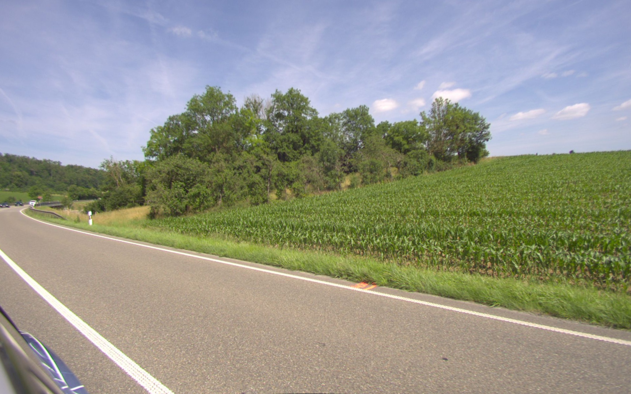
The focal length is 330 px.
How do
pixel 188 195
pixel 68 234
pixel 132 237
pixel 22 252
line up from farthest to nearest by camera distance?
pixel 188 195 → pixel 68 234 → pixel 132 237 → pixel 22 252

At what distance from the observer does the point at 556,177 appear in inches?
1199

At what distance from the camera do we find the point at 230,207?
124ft

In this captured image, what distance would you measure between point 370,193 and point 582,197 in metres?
21.7

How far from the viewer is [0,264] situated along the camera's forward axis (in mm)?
8164

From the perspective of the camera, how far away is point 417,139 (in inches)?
3070

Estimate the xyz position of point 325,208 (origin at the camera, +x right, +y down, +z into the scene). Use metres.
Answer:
(1.21, 1.02, 26.16)

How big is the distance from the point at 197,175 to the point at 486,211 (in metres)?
29.6

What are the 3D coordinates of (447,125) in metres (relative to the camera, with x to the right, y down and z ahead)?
(25.71, -12.95, 61.81)

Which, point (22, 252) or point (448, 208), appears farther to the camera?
point (448, 208)

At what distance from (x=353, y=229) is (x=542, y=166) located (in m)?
42.9

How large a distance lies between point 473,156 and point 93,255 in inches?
2932

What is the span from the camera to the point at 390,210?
847 inches

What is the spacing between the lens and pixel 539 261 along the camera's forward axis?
9.34 m

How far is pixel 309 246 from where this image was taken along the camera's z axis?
1392 cm

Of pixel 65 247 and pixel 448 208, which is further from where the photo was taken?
pixel 448 208

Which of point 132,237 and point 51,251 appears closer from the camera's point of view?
point 51,251

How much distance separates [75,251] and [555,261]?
13.9m

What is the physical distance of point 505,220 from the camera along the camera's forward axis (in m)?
14.6

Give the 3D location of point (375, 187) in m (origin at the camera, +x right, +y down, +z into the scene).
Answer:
(9.24, -1.19, 46.97)

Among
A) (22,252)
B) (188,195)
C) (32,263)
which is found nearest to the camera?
(32,263)

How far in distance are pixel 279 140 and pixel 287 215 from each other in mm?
37666

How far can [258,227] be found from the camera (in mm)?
19472
